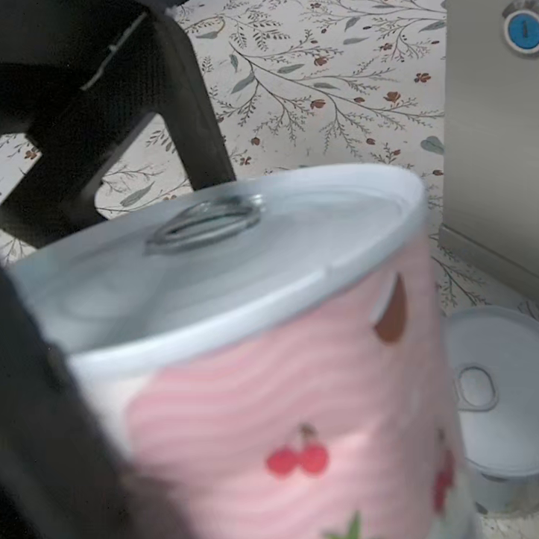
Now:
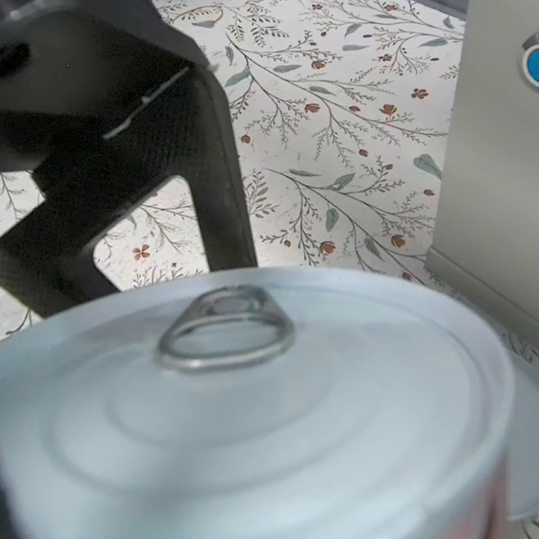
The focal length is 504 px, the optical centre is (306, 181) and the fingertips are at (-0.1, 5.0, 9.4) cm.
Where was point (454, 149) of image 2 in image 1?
[451, 121]
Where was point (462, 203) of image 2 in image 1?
[465, 172]
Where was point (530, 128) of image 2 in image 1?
[521, 92]
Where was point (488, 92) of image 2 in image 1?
[474, 59]
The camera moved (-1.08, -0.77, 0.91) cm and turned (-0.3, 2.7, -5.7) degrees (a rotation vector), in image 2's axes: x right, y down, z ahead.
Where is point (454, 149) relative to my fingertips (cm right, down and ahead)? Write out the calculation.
Same point in image 1: (451, 121)
Lens distortion: small
With the camera's turn undone = (451, 121) rotated by (0.3, -2.7, 5.7) degrees = (431, 132)
Parallax in x = 431 - 454 = -23 px
Pixels from centre = 431 - 306 = 125 px
Depth = (focal length × move right - pixels from centre × move ahead) / parallax = (504 × (-1.08) - 125 × 0.91) / (-23) = (-544.32 - 113.75) / (-23) = -658.07 / (-23) = 28.6 cm
Right of the camera = (x - centre x) × depth / focal length = (454 - 306) × 28.6 / 504 = 8.4 cm
Down from the camera = (y - centre y) × depth / focal length = (149 - 181) × 28.6 / 504 = -1.8 cm
Offset = (right, down, depth) - fingertips = (8.4, -1.8, 28.6) - (-0.1, 5.0, 9.4) = (8.5, -6.8, 19.2) cm
Would the fingertips close on that exact spot? no
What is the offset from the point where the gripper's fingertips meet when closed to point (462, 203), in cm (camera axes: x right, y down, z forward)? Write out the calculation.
Same point in image 1: (465, 172)
Lens distortion: small
With the camera's turn undone = (465, 172) rotated by (0.3, -2.7, 5.7) degrees = (440, 184)
Parallax in x = 440 - 462 = -22 px
Pixels from centre = 440 - 306 = 134 px
Depth = (focal length × move right - pixels from centre × move ahead) / parallax = (504 × (-1.08) - 134 × 0.91) / (-22) = (-544.32 - 121.94) / (-22) = -666.26 / (-22) = 30.3 cm
Right of the camera = (x - centre x) × depth / focal length = (462 - 306) × 30.3 / 504 = 9.4 cm
Down from the camera = (y - centre y) × depth / focal length = (203 - 181) × 30.3 / 504 = 1.3 cm
Offset = (right, down, depth) - fingertips = (9.4, 1.3, 30.3) - (-0.1, 5.0, 9.4) = (9.5, -3.7, 20.9) cm
Would the fingertips close on that exact spot? no
